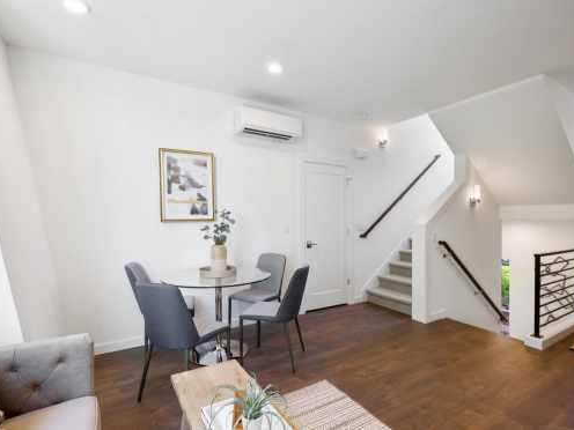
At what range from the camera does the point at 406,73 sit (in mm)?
2907

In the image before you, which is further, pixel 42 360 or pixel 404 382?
pixel 404 382

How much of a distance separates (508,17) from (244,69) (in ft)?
7.04

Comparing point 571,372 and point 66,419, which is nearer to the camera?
point 66,419

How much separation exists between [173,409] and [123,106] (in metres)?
2.67

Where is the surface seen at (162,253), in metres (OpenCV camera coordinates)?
(-1.27, 0.40, 3.22)

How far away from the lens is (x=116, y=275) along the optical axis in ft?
9.94

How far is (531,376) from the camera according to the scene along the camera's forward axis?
240 cm

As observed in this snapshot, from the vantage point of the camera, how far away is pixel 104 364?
9.13 feet

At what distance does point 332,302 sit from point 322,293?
24 centimetres

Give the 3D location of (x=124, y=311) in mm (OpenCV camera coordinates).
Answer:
(-1578, 944, 3081)

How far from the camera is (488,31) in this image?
7.26ft

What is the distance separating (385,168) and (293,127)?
6.28ft

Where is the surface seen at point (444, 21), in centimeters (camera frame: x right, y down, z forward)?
(113, -138, 212)

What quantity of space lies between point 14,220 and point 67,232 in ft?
2.61

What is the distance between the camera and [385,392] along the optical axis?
2.25m

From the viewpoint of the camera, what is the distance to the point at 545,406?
202 cm

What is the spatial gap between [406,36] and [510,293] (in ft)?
15.9

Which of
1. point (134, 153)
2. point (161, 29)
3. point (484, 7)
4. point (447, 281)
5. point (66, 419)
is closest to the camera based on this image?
point (66, 419)

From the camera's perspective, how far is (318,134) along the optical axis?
420cm

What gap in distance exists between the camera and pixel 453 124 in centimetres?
388

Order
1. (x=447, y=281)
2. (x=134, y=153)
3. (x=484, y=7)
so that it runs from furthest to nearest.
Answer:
(x=447, y=281)
(x=134, y=153)
(x=484, y=7)

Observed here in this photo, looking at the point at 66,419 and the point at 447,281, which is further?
the point at 447,281
